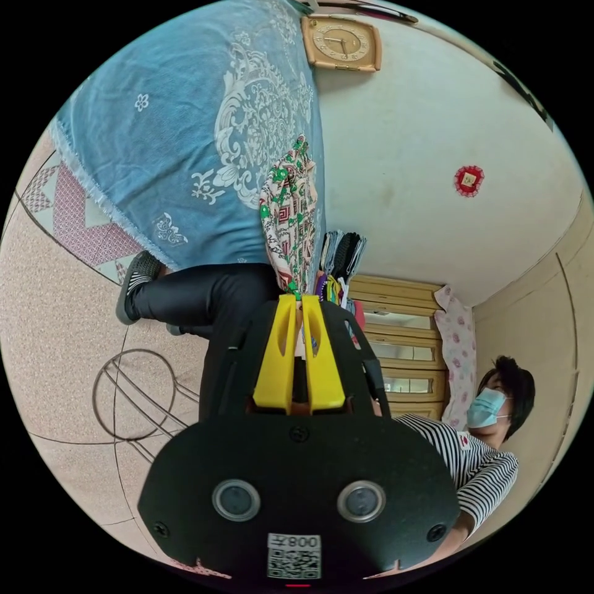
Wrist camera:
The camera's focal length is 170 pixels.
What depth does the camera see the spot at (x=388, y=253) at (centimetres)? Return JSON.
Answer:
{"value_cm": 154.4}
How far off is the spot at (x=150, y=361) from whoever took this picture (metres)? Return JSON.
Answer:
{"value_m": 0.495}
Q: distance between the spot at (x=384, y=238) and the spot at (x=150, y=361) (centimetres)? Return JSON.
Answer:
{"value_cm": 178.1}
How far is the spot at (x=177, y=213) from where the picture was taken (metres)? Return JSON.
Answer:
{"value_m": 0.202}
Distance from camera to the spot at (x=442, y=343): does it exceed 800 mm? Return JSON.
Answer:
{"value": true}
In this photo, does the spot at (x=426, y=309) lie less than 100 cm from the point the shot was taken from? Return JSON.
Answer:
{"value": false}
